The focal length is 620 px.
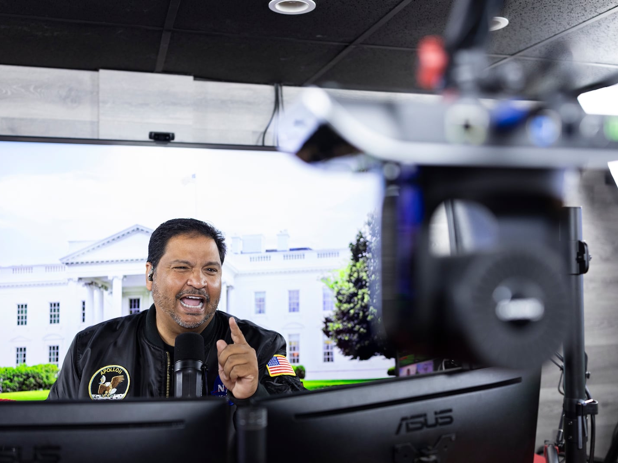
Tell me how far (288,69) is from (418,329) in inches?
121

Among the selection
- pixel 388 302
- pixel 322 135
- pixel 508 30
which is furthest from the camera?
pixel 508 30

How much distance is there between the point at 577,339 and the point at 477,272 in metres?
1.74

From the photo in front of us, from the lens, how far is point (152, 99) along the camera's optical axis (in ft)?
11.5

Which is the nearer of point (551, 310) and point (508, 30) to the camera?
point (551, 310)

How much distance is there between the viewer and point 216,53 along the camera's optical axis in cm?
323

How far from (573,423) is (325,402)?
1.46 metres

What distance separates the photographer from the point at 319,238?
3754 mm

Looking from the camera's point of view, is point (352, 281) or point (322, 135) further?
point (352, 281)

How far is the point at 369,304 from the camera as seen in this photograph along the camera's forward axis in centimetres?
377

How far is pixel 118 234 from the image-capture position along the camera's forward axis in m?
3.45

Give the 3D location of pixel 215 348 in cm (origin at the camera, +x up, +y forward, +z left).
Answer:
(-40, 214, 32)

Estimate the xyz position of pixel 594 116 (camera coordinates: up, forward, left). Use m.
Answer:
(0.10, 0.54, -0.25)

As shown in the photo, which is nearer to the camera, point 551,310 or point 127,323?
point 551,310

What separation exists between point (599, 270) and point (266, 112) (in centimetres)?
249

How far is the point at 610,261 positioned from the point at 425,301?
4.20 m

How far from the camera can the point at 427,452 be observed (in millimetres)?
1101

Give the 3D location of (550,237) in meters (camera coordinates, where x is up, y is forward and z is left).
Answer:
(-0.01, 0.65, -0.25)

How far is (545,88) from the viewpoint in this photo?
1.87 feet

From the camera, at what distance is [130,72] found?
11.4 feet

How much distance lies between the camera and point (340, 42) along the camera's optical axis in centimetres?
310

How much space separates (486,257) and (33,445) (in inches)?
30.9

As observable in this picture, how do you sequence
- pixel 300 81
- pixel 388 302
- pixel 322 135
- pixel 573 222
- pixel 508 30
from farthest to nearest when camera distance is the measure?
pixel 300 81
pixel 508 30
pixel 573 222
pixel 388 302
pixel 322 135
